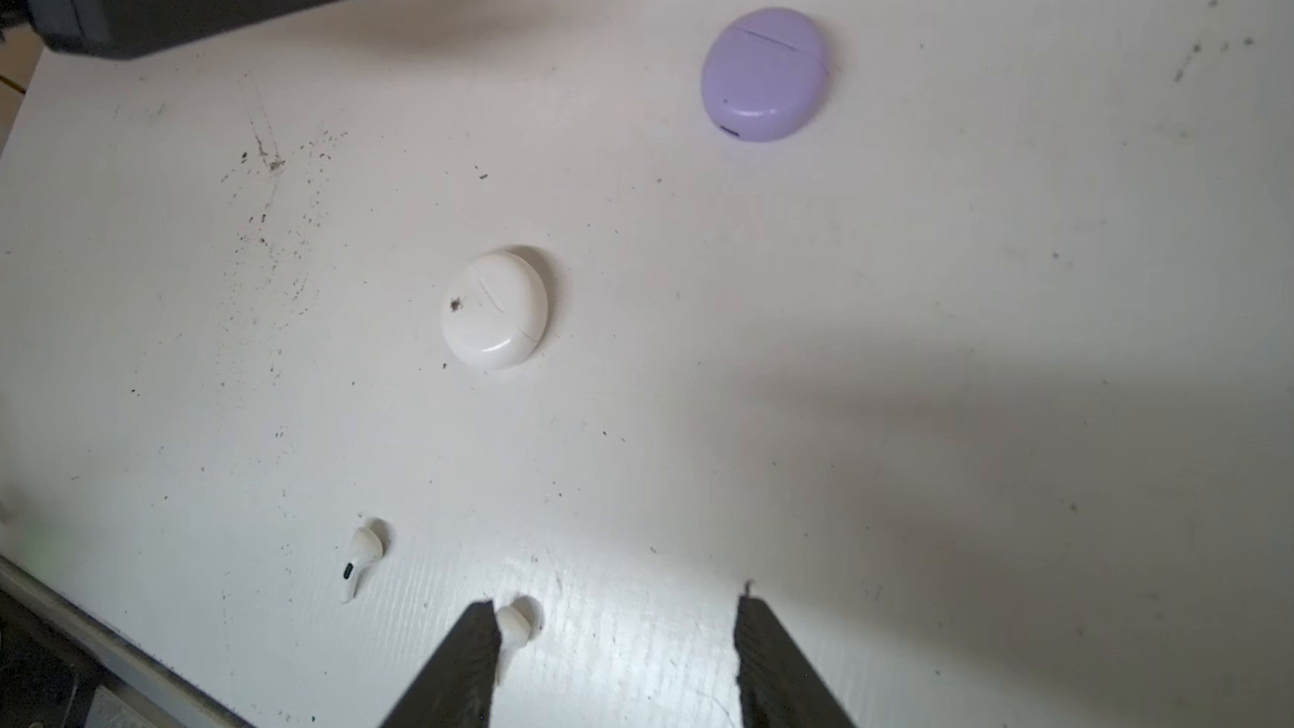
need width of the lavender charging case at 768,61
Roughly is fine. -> ~0.05 metres
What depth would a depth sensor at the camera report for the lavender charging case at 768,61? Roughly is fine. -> ~0.21 metres
